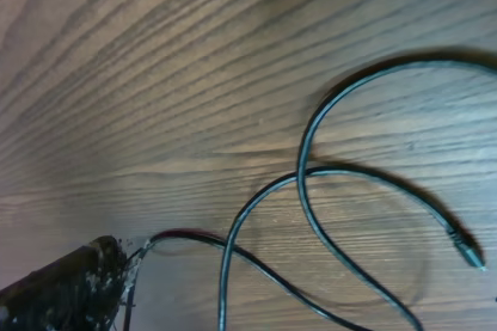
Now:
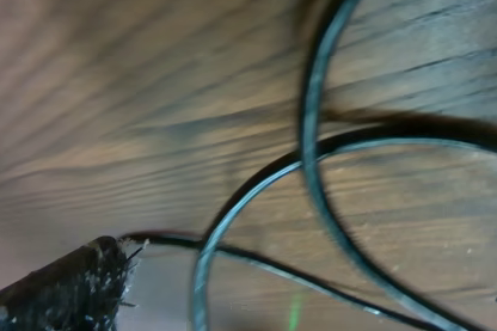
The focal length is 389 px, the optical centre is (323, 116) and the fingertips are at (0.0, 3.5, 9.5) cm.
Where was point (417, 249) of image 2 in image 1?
[356, 255]
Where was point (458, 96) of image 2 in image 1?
[370, 154]
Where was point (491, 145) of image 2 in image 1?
[386, 181]
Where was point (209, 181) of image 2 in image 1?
[240, 190]
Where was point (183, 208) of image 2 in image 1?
[215, 210]
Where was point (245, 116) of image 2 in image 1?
[272, 152]
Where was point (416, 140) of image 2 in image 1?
[351, 174]
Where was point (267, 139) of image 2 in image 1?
[280, 166]
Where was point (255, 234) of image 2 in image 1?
[254, 237]
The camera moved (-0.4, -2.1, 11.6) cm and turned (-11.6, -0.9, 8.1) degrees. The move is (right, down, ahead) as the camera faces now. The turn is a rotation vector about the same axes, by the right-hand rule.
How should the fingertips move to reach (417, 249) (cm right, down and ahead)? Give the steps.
Same point in image 1: (356, 255)
Lens distortion: small
With the camera's turn undone = (356, 255) rotated by (11.6, 0.9, -8.1) degrees = (373, 165)
Parallax in y = 165 − 249 = -84 px
Pixels from centre = 165 − 116 = 49 px
Depth = (focal length × move down − pixels from centre × move ahead) ÷ parallax = (389 × (-2.1) − 49 × 11.6) ÷ (-84) = (-816.9 − 568.4) ÷ (-84) = -1385.3 ÷ (-84) = 16.5 cm
Right of the camera = (x − centre x) × depth ÷ focal length = (417 − 323) × 16.5 ÷ 389 = 4.0 cm
Down from the camera = (y − centre y) × depth ÷ focal length = (249 − 116) × 16.5 ÷ 389 = 5.6 cm
From the fingertips = (right, down, depth) − fingertips = (4.0, 5.6, 16.5) − (0.0, 3.5, 9.5) = (4.0, 2.1, 7.0) cm
Would the fingertips close on that exact spot? no
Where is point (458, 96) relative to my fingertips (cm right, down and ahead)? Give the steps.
Same point in image 1: (370, 154)
Lens distortion: small
With the camera's turn undone = (370, 154) rotated by (11.6, 0.9, -8.1) degrees = (376, 68)
Parallax in x = 376 − 458 = -82 px
Pixels from centre = 376 − 323 = 53 px
Depth = (focal length × move right − pixels from centre × move ahead) ÷ parallax = (389 × (-0.4) − 53 × 11.6) ÷ (-82) = (-155.6 − 614.8) ÷ (-82) = -770.4 ÷ (-82) = 9.4 cm
Right of the camera = (x − centre x) × depth ÷ focal length = (458 − 323) × 9.4 ÷ 389 = 3.3 cm
Down from the camera = (y − centre y) × depth ÷ focal length = (96 − 116) × 9.4 ÷ 389 = -0.5 cm
From the fingertips = (right, down, depth) − fingertips = (3.3, -0.5, 9.4) − (0.0, 3.5, 9.5) = (3.3, -4.0, -0.1) cm
Would the fingertips close on that exact spot? no
